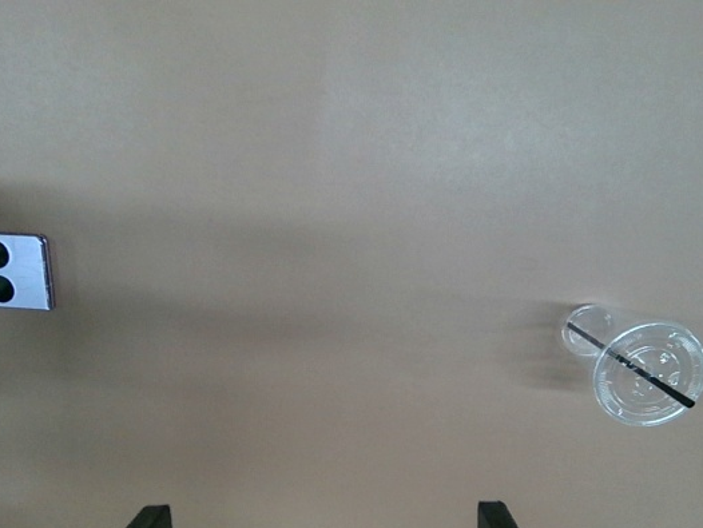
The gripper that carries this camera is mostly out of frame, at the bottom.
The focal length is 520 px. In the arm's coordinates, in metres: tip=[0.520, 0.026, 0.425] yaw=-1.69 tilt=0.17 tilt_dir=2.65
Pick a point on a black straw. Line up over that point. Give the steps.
Black straw: pixel (634, 368)
Spot straight below the gripper: (370, 272)
Offset right in the picture ≈ 0.246 m
Offset up in the picture ≈ -0.070 m
Picture right, in the arm's axes = (cos(yaw), sin(yaw)) = (cos(-1.69), sin(-1.69)) = (-0.119, -0.993)
Picture up, in the arm's axes = (-sin(yaw), cos(yaw)) = (0.993, -0.119)
Move = offset right × picture right + offset up × picture up = 0.246 × (-0.119, -0.993) + (-0.070) × (0.993, -0.119) = (-0.099, -0.236) m
New position = tip + move = (0.520, 0.026) + (-0.099, -0.236) = (0.421, -0.210) m
Length of the move = √((-0.099)² + (-0.236)²) = 0.256 m
Already lined up (within 0.02 m)? 0.256 ≥ 0.02, so no
